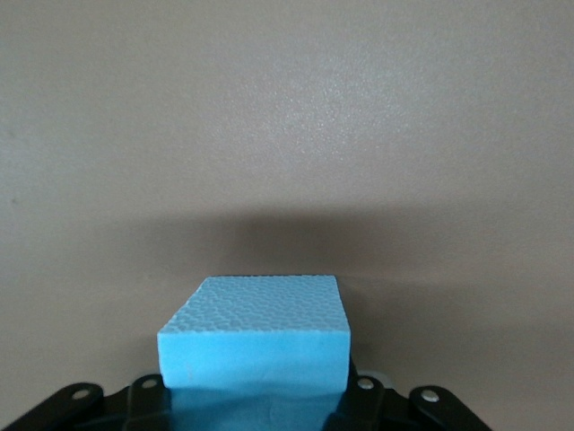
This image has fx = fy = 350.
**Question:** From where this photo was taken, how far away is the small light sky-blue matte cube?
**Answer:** 10.0 centimetres

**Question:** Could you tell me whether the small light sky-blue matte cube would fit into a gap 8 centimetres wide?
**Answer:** yep

